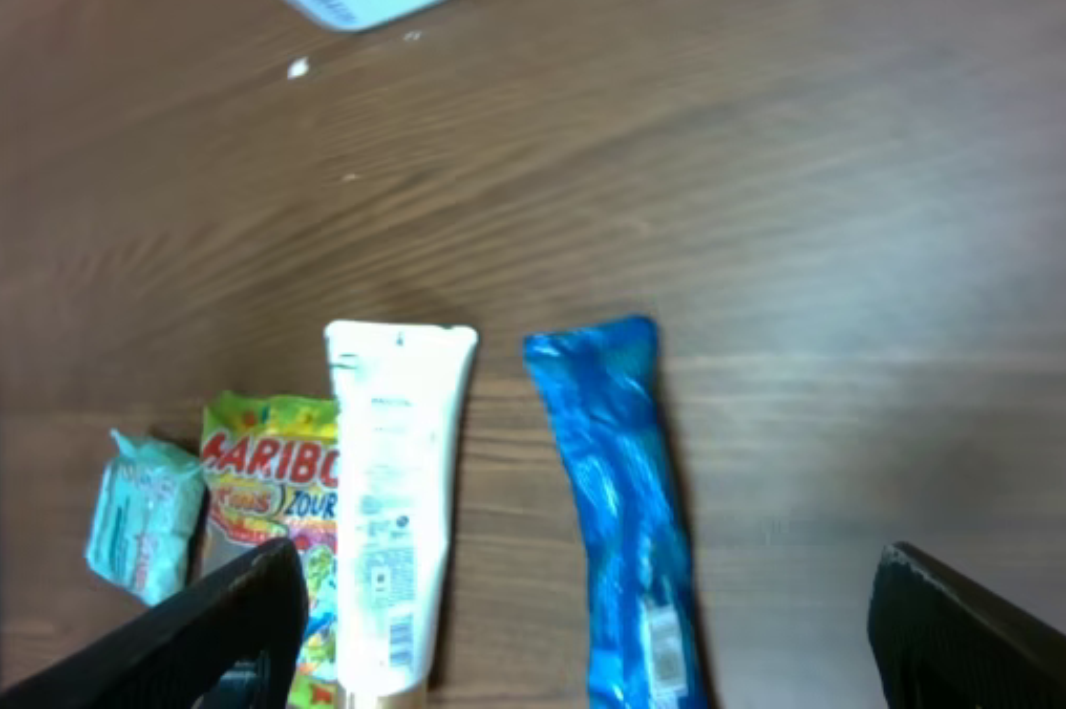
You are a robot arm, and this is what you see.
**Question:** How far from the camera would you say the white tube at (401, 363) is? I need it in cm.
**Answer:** 36 centimeters.

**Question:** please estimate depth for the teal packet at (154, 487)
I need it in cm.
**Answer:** 44 centimeters.

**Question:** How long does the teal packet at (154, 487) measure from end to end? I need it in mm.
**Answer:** 101 millimeters.

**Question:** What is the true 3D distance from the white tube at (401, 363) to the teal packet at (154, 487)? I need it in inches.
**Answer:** 8 inches.

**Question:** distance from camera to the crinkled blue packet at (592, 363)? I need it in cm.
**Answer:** 31 centimeters.

